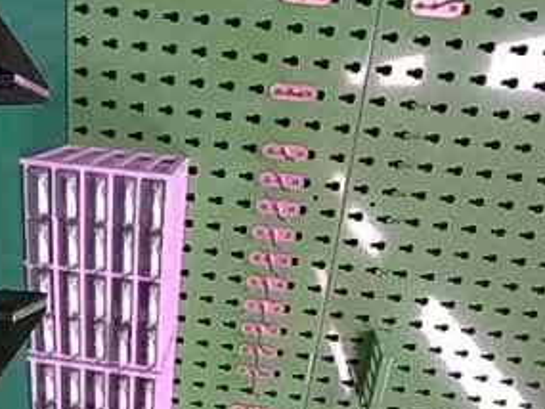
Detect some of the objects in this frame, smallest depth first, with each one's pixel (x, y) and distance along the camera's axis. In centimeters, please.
- pink pegboard hook: [282, 90], 68.0 cm
- pink pegboard hook: [272, 151], 70.9 cm
- pink pegboard hook: [270, 178], 72.3 cm
- pink pegboard hook: [266, 207], 73.7 cm
- pink pegboard hook: [268, 234], 75.0 cm
- pink pegboard hook: [262, 258], 76.2 cm
- pink pegboard hook: [272, 283], 77.4 cm
- pink pegboard hook: [251, 304], 78.8 cm
- pink pegboard hook: [266, 329], 80.1 cm
- pink pegboard hook: [268, 352], 81.5 cm
- pink pegboard hook: [259, 371], 82.8 cm

